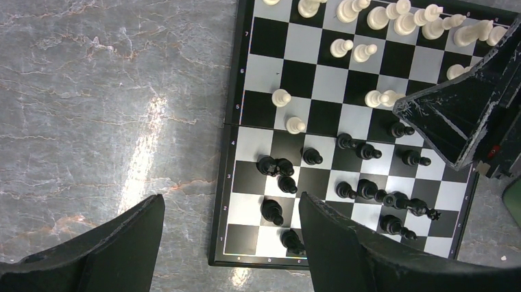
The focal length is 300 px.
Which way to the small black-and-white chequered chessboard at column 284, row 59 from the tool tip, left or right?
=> Right
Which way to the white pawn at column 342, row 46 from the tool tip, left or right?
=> Right
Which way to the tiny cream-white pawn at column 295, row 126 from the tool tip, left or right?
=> Right
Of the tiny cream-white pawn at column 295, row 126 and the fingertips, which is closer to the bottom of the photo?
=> The fingertips
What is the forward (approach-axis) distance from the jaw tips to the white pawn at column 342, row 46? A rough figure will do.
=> 17 centimeters
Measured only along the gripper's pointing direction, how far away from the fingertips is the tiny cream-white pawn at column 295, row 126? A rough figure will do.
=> 12 centimeters
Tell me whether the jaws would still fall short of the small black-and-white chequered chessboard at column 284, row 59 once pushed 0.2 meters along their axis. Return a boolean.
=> False
